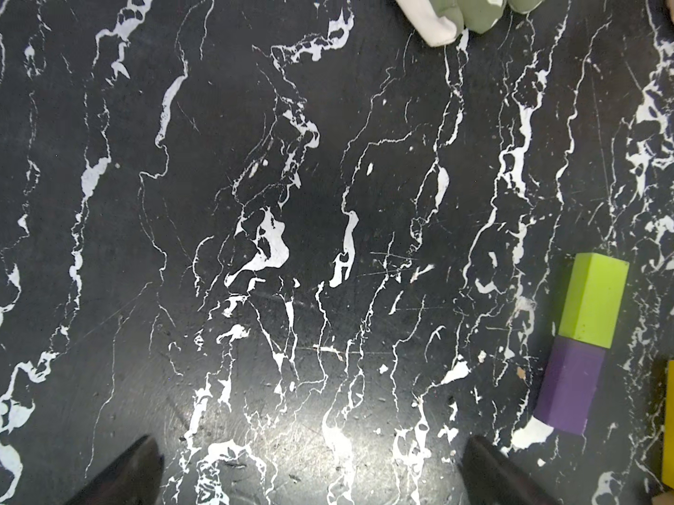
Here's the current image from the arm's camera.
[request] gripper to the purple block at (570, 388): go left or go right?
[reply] right
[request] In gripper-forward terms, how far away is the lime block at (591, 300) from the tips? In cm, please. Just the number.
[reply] 13.1
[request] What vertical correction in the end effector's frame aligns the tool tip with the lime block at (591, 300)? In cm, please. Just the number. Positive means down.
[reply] 2.8
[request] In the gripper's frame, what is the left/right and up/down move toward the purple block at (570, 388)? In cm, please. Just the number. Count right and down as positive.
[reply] 18.0, 8.0
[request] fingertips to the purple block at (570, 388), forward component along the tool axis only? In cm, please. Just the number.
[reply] 10.5
